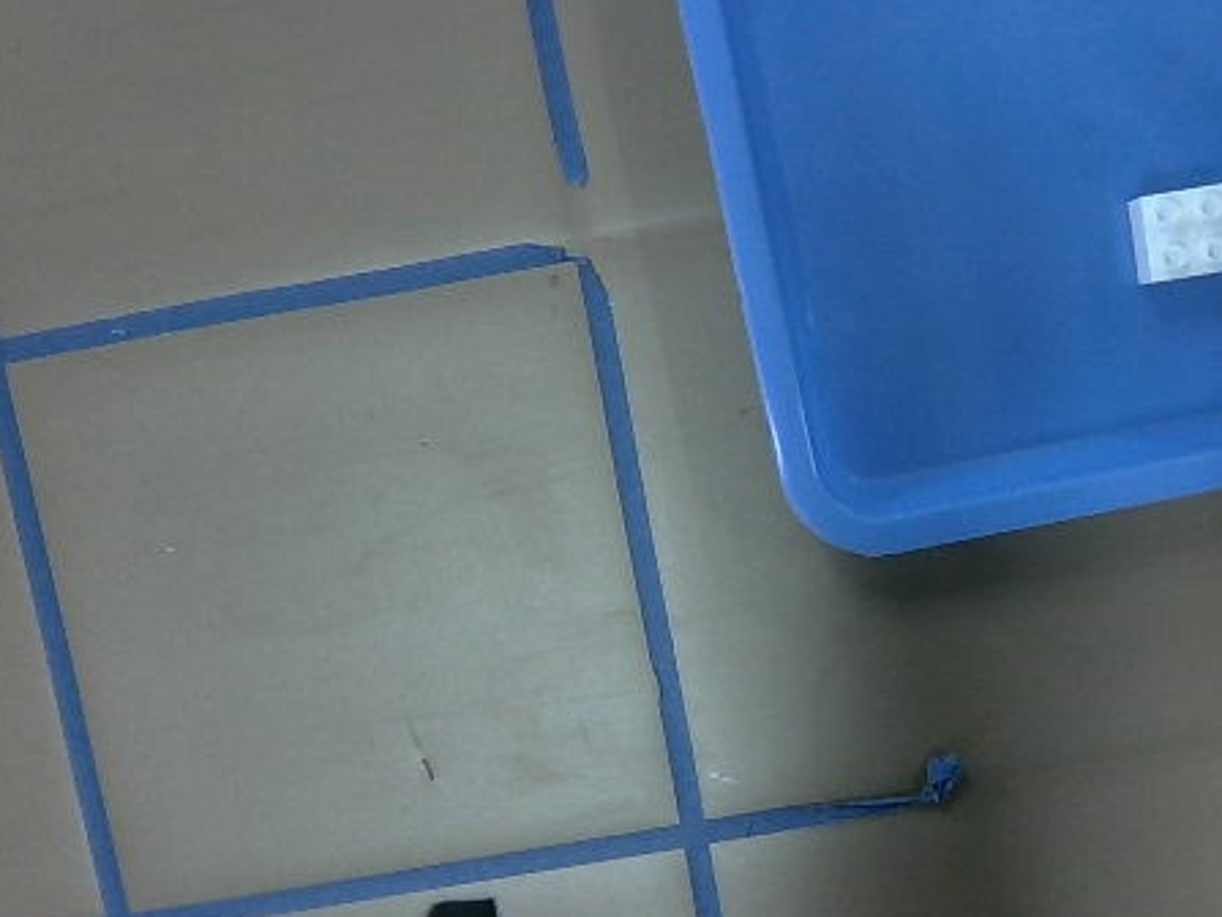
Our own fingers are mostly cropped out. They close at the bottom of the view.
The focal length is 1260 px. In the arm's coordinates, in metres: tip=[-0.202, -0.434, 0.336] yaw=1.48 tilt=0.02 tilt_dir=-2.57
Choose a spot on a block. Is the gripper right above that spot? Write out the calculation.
Block: at (1179, 227)
Going straight down, the gripper lands at: (838, 534)
Offset right in the image ≈ 0.127 m
Offset up in the image ≈ 0.113 m
Image right, in the arm's axes = (cos(yaw), sin(yaw)) = (cos(1.48), sin(1.48)) = (0.091, 0.996)
Image up, in the arm's axes = (-sin(yaw), cos(yaw)) = (-0.996, 0.091)
Move = offset right × image right + offset up × image up = 0.127 × (0.091, 0.996) + 0.113 × (-0.996, 0.091) = (-0.101, 0.137) m
New position = tip + move = (-0.202, -0.434) + (-0.101, 0.137) = (-0.303, -0.297) m
Length of the move = √((-0.101)² + 0.137²) = 0.170 m
Lined up (within 0.02 m)? 0.170 ≥ 0.02, so no
